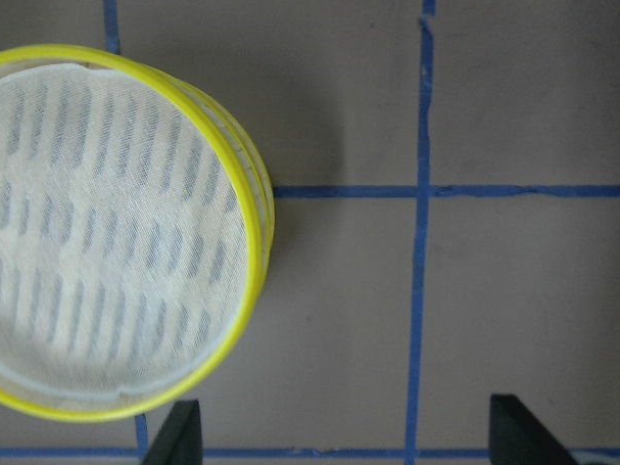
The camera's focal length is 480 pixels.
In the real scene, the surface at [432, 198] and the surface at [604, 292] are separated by 0.169m, point to point.
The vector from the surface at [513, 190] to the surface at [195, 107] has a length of 0.262m.
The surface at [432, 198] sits 0.384m from the camera.
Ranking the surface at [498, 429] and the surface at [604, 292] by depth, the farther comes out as the surface at [604, 292].
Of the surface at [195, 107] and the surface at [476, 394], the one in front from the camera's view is the surface at [195, 107].
